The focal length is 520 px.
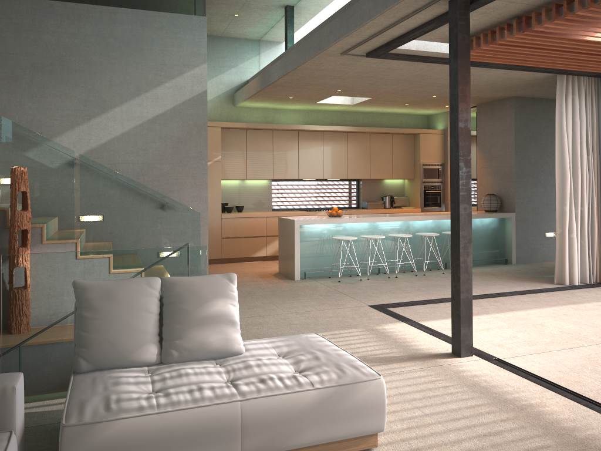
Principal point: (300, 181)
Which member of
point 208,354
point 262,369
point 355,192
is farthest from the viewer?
point 355,192

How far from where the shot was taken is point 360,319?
5465 millimetres

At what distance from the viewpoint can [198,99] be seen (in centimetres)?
723

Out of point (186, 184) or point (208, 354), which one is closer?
point (208, 354)

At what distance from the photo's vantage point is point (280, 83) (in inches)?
307

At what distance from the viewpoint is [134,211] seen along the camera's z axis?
5662 millimetres

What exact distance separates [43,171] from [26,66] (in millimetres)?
1922

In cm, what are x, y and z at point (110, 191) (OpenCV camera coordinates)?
(-205, 11, 558)

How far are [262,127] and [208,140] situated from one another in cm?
104

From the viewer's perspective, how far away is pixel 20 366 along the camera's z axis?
11.1ft

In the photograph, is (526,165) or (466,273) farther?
(526,165)

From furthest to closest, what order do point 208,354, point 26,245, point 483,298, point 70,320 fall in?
point 483,298 → point 26,245 → point 70,320 → point 208,354

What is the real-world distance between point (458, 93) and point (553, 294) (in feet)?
12.6

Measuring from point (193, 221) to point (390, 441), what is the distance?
3609 mm

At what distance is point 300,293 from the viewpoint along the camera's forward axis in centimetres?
679

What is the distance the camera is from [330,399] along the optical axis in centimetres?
263

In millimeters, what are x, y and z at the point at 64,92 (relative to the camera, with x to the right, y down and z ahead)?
(-3019, -1145, 6644)

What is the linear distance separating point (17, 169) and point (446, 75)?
5.51 m

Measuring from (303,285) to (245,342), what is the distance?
13.1ft

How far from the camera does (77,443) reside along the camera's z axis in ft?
7.31

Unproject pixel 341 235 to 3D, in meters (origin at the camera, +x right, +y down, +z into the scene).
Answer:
(0.65, 0.85, 8.15)

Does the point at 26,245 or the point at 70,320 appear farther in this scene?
the point at 26,245

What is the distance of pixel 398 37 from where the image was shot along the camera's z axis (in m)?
5.39
